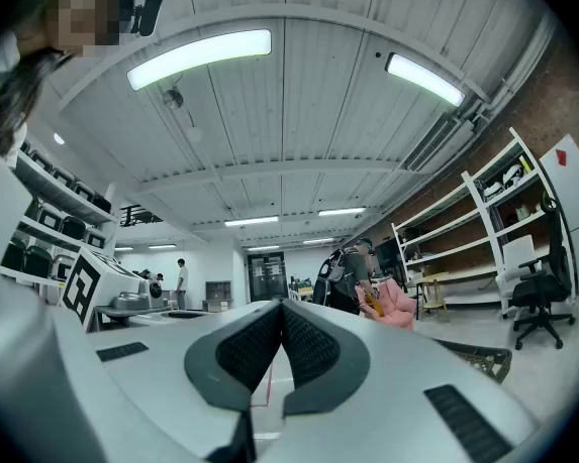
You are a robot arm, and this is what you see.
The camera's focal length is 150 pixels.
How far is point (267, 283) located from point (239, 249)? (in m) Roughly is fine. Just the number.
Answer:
1.6
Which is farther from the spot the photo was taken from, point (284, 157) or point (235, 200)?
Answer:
point (235, 200)
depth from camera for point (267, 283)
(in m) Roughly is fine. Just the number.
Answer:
5.2
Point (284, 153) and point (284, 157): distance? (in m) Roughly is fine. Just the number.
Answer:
0.1
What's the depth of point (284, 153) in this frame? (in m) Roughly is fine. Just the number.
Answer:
2.2
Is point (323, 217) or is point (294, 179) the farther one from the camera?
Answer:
point (323, 217)
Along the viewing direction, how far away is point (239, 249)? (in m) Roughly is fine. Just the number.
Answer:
5.4
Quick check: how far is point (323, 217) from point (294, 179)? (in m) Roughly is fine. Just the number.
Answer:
2.1
